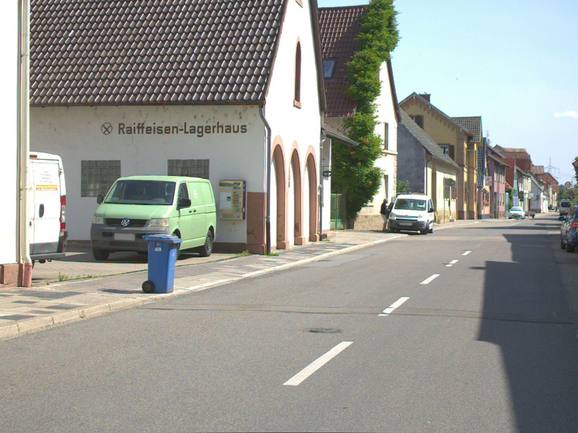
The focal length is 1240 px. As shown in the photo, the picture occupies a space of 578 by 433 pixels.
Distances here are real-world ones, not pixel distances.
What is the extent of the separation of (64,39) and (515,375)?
27125 mm

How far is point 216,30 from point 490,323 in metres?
20.5

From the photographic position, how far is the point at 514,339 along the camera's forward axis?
14.0 m

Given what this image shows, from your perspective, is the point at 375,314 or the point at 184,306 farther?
the point at 184,306

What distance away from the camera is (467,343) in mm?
13339

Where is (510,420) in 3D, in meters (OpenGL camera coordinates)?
(1.57, -1.44, -8.77)

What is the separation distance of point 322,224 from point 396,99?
2186 cm

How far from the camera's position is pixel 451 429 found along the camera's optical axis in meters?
8.40

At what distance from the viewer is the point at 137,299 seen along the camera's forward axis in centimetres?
1795

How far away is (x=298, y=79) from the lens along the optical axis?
36.0 m

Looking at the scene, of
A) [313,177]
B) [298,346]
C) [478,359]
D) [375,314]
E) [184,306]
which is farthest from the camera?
[313,177]

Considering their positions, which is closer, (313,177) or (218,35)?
(218,35)

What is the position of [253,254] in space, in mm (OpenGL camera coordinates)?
(-909, -972, -31809)

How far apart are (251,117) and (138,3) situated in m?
6.30

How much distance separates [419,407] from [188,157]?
24529 millimetres

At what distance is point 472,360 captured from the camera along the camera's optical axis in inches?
471

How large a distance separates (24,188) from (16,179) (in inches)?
10.1

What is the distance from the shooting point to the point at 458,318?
52.7ft

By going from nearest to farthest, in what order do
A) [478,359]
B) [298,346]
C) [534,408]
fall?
[534,408], [478,359], [298,346]

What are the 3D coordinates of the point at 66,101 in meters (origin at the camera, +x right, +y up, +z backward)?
(-6.02, 3.10, -33.43)

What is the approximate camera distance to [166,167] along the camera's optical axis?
33.4 m

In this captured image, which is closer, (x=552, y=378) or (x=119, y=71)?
(x=552, y=378)

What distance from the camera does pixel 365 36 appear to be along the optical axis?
6031 centimetres
